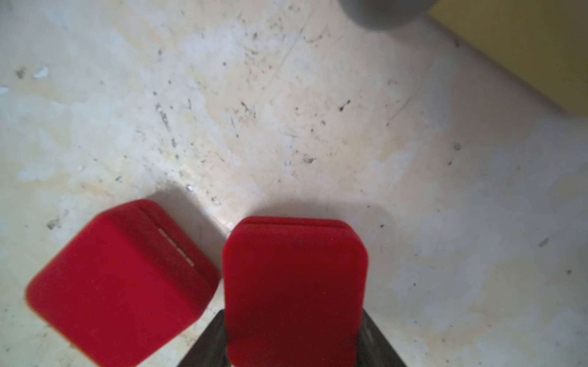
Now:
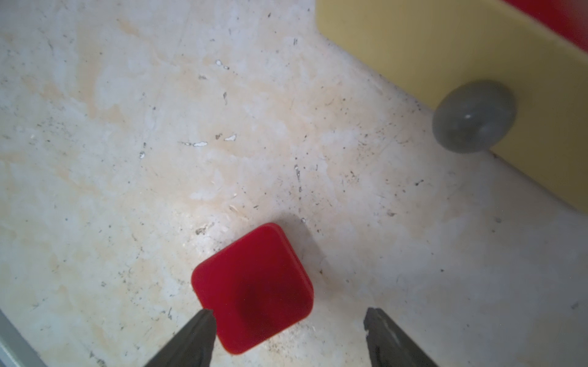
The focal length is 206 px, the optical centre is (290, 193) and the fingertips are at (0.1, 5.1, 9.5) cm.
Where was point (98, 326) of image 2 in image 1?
out of view
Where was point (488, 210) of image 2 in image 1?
[444, 133]
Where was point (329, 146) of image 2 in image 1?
[201, 64]
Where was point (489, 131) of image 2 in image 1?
out of view
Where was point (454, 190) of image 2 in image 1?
[395, 110]
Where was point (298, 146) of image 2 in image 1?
[152, 72]
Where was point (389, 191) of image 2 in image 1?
[302, 126]
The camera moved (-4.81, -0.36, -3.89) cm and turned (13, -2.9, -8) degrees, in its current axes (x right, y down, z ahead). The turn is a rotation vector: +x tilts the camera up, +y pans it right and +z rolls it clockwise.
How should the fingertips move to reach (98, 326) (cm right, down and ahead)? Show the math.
Same point in image 1: out of view, so can't triangulate
Estimated depth ≈ 14.6 cm
Right of the camera ≈ -13.7 cm
Down from the camera ≈ 8.8 cm
From the fingertips = (right, down, depth) - fingertips = (-13.7, 8.8, 14.6) - (0.1, 5.1, 9.5) = (-13.8, 3.7, 5.1) cm
Would closing now pinch that exact spot? no
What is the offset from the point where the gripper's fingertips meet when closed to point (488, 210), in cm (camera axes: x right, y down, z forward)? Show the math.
Same point in image 1: (444, 133)
Lens distortion: small
Corrected for the turn = (444, 133) rotated by (-13, 2.9, 8) degrees = (460, 202)
Disparity in x = 460 - 488 = -28 px
Pixels from centre = 460 - 290 = 170 px
Depth = (focal length * move right - pixels from centre * move ahead) / disparity = (206 * (-4.81) - 170 * (-3.89)) / (-28) = (-990.86 - (-661.3)) / (-28) = -329.56 / (-28) = 11.8 cm
Right of the camera = (x - centre x) * depth / focal length = (488 - 290) * 11.8 / 206 = 11.3 cm
Down from the camera = (y - centre y) * depth / focal length = (210 - 193) * 11.8 / 206 = 1.0 cm
From the fingertips = (right, down, depth) - fingertips = (11.3, 1.0, 11.8) - (0.1, 5.1, 9.5) = (11.2, -4.1, 2.3) cm
Would closing now pinch that exact spot? no
